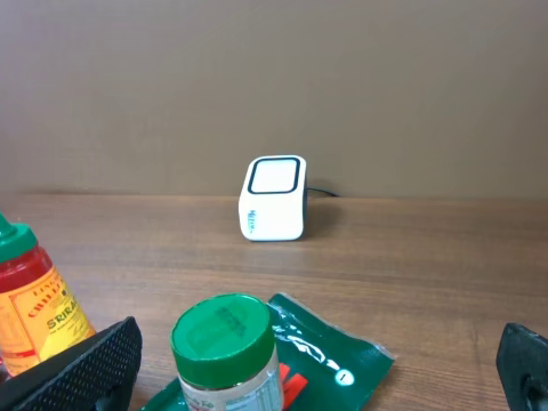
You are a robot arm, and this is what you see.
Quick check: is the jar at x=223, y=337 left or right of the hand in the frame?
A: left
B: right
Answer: A
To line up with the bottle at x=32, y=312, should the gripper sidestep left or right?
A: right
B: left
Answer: B
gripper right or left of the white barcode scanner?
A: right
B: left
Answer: A
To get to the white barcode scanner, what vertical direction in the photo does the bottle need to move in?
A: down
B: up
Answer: B
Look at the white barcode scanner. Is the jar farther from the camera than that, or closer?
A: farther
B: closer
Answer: B
